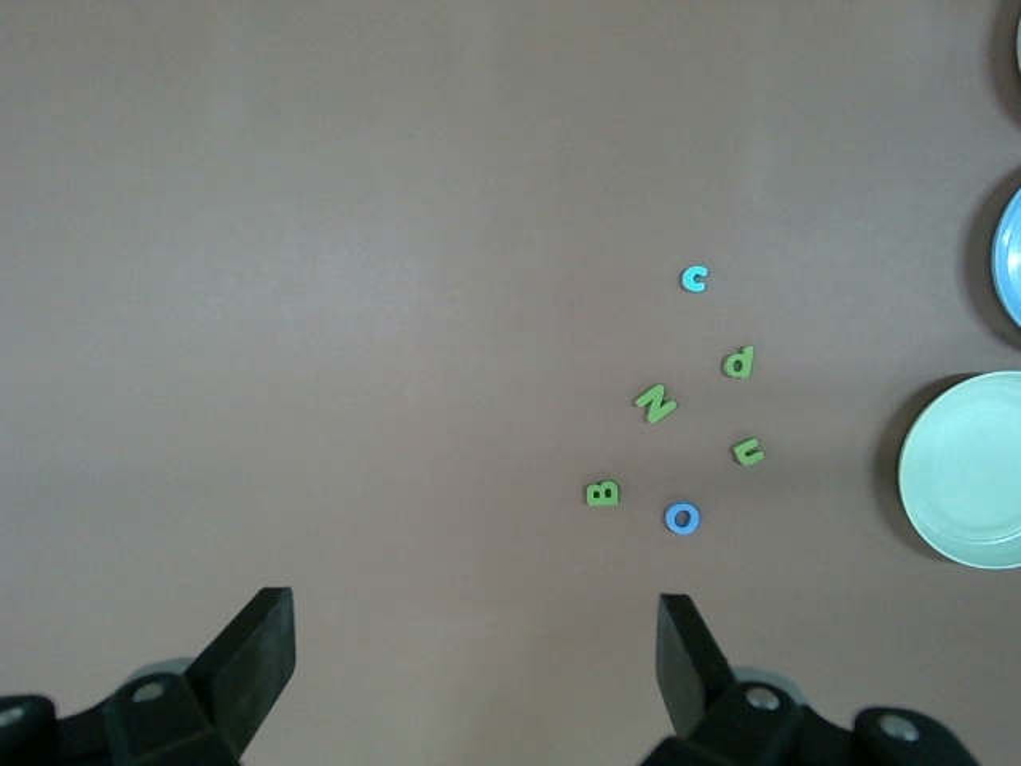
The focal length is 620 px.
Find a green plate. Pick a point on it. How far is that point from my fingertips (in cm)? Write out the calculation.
Where the fingertips would meet: pixel (476, 623), depth ≈ 16.4 cm
Green plate: pixel (962, 446), depth ≈ 62.3 cm
Forward = object depth - fingertip depth = 62.3 - 16.4 = 45.9 cm
Right of the fingertips ≈ 46.5 cm
Down from the fingertips ≈ -0.5 cm
Total distance = sqrt(forward^2 + right^2 + down^2) = sqrt(45.9^2 + 46.5^2 + (-0.5)^2) = 65.3 cm
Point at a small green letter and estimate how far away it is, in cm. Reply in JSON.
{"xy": [603, 493], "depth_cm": 63.6}
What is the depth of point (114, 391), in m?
0.641
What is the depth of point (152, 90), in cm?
60.8
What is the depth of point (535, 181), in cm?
60.9
